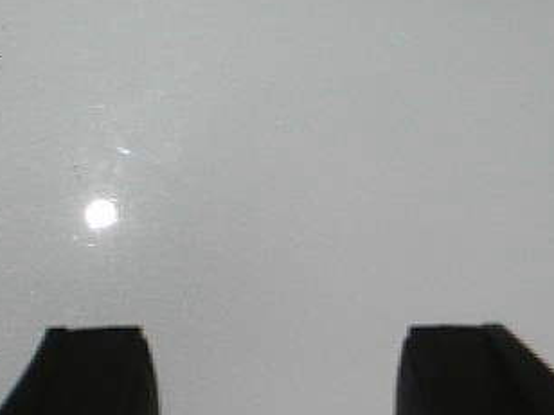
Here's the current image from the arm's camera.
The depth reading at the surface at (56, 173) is 59.4 cm.
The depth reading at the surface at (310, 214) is 59.0 cm.
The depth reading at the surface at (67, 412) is 9.5 cm.
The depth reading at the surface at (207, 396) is 53.0 cm.
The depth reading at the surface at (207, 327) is 54.9 cm.
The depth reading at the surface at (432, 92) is 64.0 cm.
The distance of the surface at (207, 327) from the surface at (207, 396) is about 4.2 cm.
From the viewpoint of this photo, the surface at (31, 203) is 58.2 cm away.
